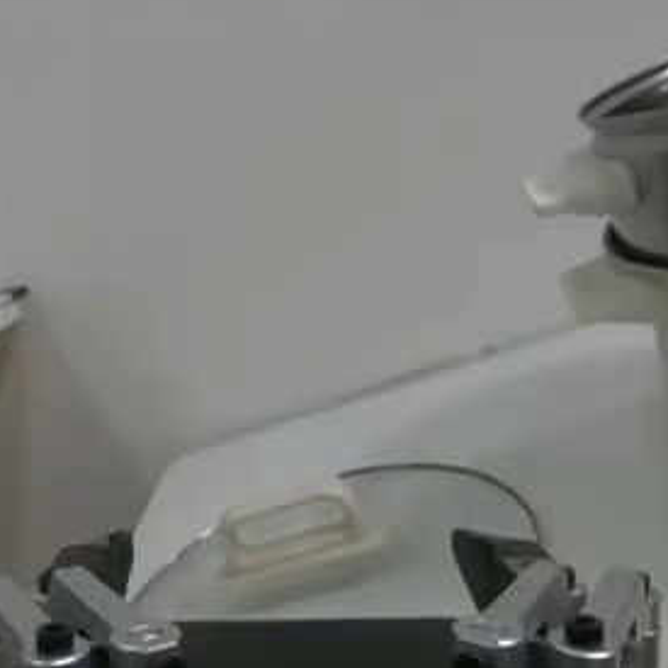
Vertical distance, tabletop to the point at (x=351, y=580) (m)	0.000
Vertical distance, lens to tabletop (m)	0.272
